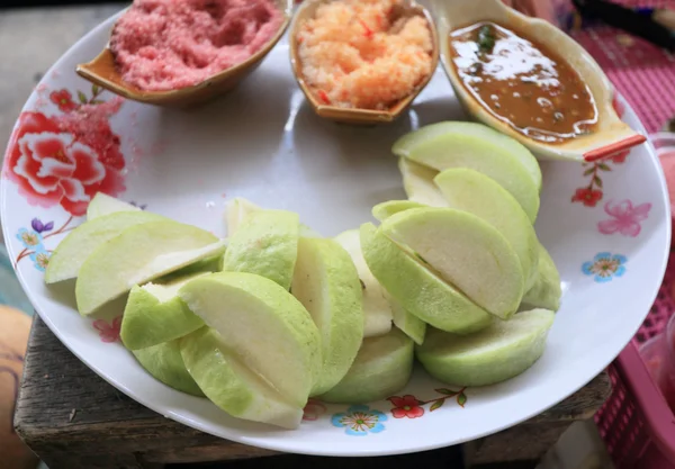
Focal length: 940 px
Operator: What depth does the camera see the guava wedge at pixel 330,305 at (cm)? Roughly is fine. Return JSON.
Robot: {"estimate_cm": 44}
